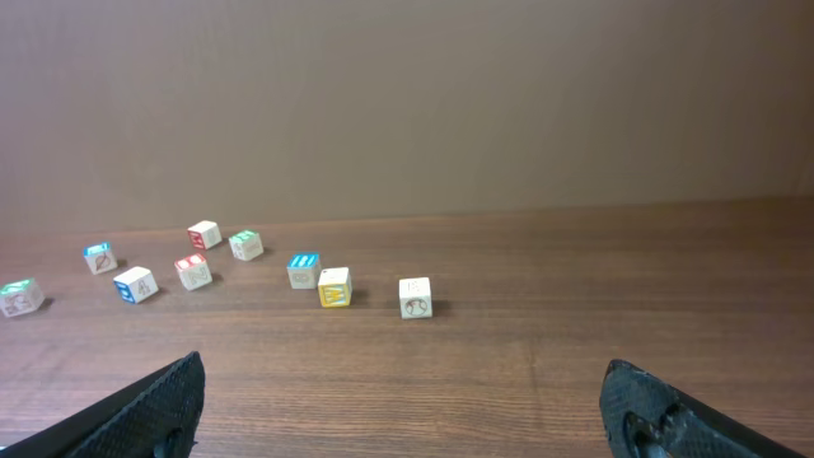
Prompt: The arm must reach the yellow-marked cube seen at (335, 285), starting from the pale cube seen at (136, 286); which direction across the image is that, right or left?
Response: right

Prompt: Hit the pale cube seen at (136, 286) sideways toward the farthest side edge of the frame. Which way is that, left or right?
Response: right

